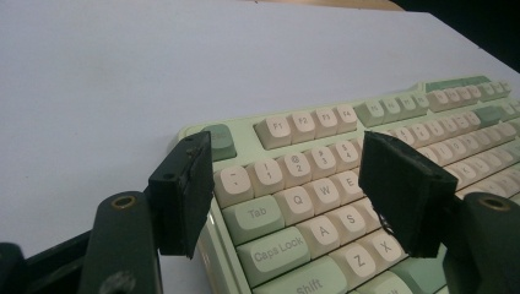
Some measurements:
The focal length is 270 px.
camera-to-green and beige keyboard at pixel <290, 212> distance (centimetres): 13.3
